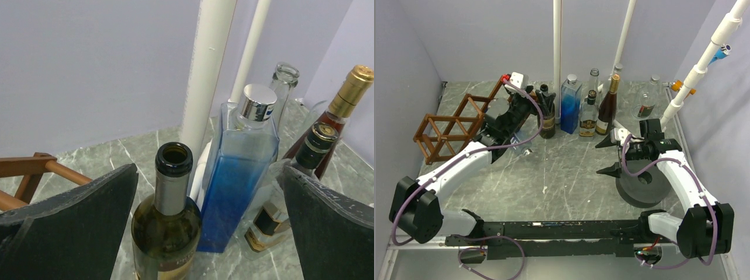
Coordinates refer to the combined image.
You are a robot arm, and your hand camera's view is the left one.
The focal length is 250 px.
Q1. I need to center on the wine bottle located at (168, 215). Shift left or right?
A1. Left.

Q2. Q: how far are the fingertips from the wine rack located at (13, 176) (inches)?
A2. 10.0in.

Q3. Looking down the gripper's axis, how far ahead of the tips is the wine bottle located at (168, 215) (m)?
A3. 0.011m.

